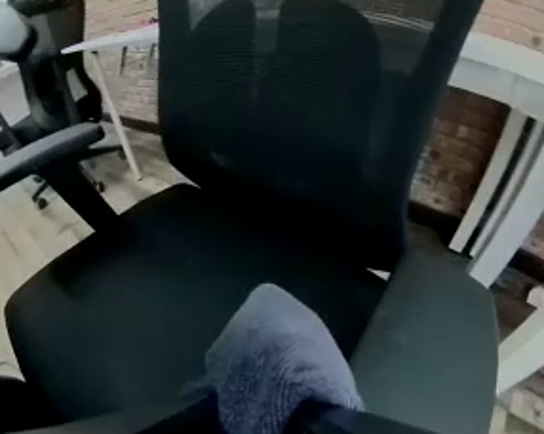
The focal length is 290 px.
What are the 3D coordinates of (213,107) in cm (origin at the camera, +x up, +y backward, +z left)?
(16.8, -42.6, 8.6)

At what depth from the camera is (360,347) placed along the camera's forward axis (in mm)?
140

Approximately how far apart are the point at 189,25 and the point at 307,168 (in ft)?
0.946

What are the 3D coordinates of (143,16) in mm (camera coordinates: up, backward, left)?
(1173, -1421, 703)

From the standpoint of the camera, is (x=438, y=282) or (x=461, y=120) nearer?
(x=438, y=282)

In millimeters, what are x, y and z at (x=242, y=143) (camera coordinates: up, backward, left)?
(109, -424, 43)

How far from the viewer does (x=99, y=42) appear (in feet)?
2.764

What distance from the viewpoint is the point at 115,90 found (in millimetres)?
2009

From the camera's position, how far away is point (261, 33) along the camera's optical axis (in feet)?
1.122

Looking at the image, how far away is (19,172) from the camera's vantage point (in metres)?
0.347

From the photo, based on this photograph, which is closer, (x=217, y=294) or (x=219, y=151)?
(x=217, y=294)

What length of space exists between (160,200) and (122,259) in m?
0.161

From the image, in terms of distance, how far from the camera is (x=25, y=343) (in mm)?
308

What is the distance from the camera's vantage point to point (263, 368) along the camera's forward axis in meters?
0.085

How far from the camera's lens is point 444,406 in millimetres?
110

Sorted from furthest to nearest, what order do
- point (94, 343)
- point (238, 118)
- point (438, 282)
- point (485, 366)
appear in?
point (238, 118)
point (94, 343)
point (438, 282)
point (485, 366)

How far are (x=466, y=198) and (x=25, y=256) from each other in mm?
1934

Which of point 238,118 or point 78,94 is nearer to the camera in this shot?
point 238,118

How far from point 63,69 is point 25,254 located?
913 millimetres

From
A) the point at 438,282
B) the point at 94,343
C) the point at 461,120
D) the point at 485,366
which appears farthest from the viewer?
the point at 461,120

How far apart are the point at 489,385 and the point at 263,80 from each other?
382 millimetres

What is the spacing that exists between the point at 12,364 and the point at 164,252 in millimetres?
897

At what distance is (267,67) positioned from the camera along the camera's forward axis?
0.354m
